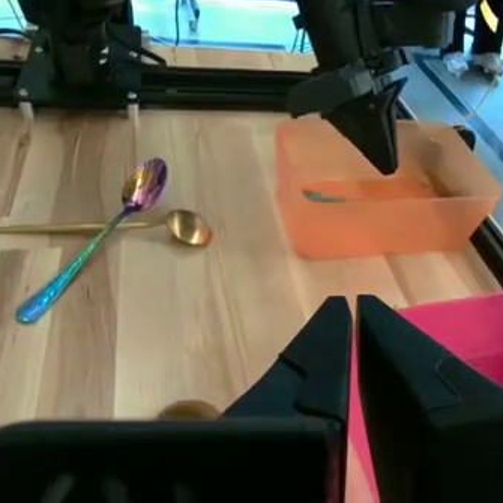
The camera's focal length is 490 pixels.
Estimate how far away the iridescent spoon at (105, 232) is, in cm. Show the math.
Actual size ≈ 17.0 cm
Edge pixels: (27, 324), (164, 164)
Apparent size = sqrt((164 - 27)^2 + (324 - 164)^2) = 211 px
Distance = focal length * actual size / apparent size = 490 * 17.0 / 211 = 39.5 cm
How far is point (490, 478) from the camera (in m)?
0.044
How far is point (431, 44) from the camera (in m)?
0.363
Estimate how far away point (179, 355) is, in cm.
33.3
